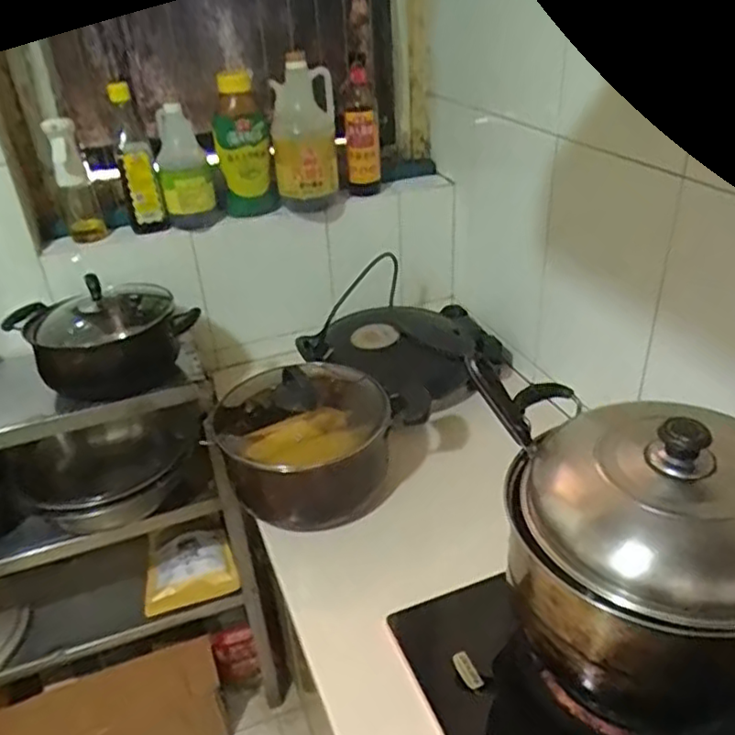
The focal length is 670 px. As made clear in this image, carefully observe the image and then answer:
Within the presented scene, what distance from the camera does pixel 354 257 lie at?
1.26m

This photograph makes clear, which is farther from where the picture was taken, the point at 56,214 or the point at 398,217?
the point at 398,217

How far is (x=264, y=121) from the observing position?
1.10 meters

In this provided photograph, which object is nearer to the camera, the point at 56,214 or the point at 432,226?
the point at 56,214

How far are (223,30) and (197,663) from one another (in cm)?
113.9

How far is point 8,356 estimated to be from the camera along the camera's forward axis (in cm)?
109.6

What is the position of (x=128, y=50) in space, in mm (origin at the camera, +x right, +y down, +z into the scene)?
(-371, -492, 1041)

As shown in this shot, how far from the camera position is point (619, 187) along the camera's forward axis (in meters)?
0.87

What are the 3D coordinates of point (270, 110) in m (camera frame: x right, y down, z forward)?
(-0.162, -0.431, 1.124)

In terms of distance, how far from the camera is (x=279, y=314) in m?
1.26

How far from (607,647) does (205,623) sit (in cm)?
79.6

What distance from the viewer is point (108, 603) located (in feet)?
4.00

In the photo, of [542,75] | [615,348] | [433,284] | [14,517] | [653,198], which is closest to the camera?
[653,198]

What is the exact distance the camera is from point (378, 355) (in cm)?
118.2

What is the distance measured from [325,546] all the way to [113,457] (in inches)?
19.37

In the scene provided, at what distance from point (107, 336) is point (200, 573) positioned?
50.5cm

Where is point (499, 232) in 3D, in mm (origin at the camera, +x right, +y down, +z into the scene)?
(252, -259, 1285)

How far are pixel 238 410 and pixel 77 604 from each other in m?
0.56

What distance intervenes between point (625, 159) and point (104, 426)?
918mm

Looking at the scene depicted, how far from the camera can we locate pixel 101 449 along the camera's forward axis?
119.1 centimetres

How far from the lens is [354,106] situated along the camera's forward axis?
3.818 ft

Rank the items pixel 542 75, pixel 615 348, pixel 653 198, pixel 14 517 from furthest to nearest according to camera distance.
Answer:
1. pixel 542 75
2. pixel 14 517
3. pixel 615 348
4. pixel 653 198

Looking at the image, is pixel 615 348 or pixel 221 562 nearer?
pixel 615 348
